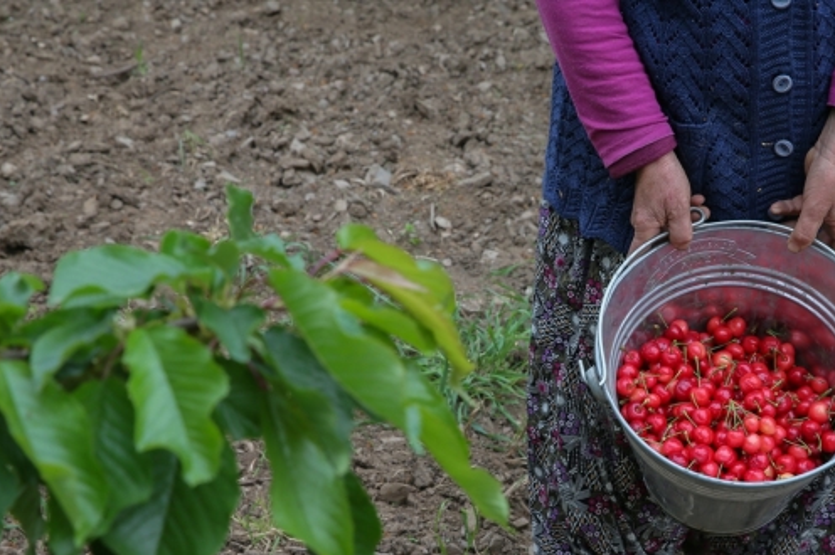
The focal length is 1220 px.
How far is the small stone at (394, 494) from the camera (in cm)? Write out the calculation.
Opposite edges: (377, 492), (411, 492)
Real size ≈ 7.4 cm
Apparent size = 411 - 377 = 34 px
Depth = focal length × real size / apparent size = 1220 × 7.4 / 34 = 265.5 cm
